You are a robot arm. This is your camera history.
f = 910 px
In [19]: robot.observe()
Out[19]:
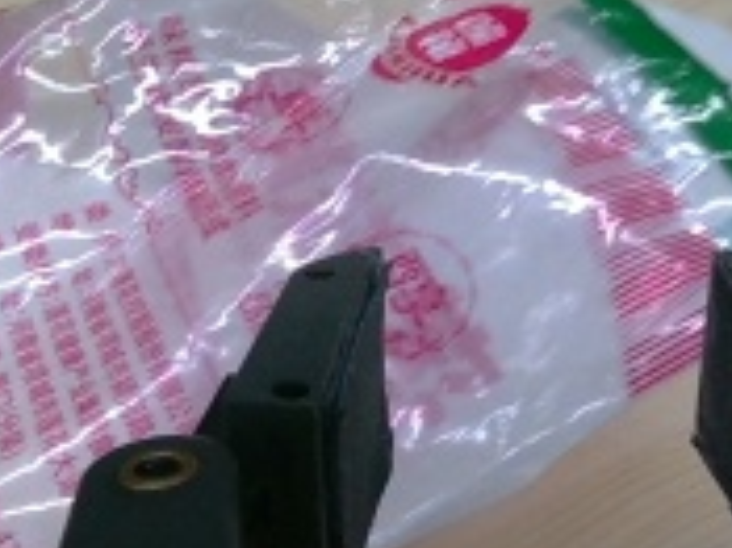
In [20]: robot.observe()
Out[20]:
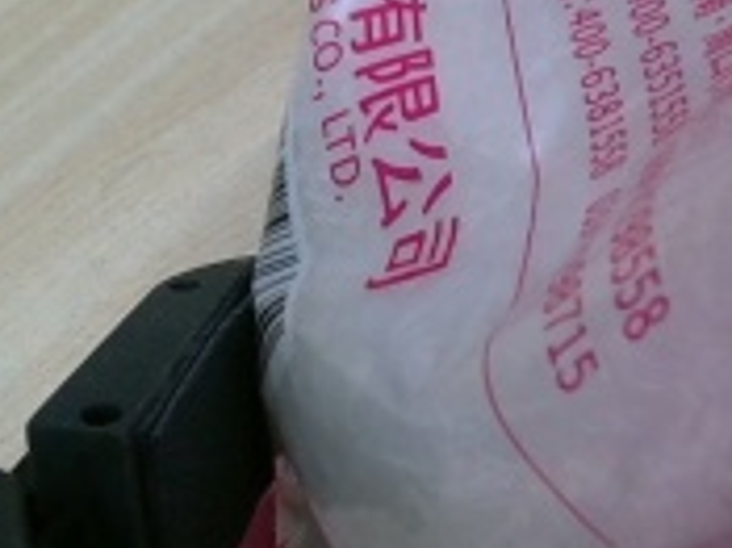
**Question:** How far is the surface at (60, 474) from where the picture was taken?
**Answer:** Approx. 6.3 centimeters.

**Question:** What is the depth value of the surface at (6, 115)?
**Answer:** Approx. 14.8 centimeters.

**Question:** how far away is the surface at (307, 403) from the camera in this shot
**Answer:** Approx. 7.4 centimeters.

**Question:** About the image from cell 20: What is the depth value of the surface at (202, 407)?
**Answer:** Approx. 7.2 centimeters.

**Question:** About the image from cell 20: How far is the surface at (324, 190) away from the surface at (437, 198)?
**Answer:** Approx. 1.1 centimeters.

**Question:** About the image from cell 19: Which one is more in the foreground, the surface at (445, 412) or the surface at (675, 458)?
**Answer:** The surface at (445, 412).

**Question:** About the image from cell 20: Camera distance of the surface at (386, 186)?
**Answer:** Approx. 7.5 centimeters.

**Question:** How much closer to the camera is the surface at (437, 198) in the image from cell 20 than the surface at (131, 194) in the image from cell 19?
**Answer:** 7.5 centimeters.

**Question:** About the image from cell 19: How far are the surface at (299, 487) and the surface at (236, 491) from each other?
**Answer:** Approx. 0.8 centimeters.

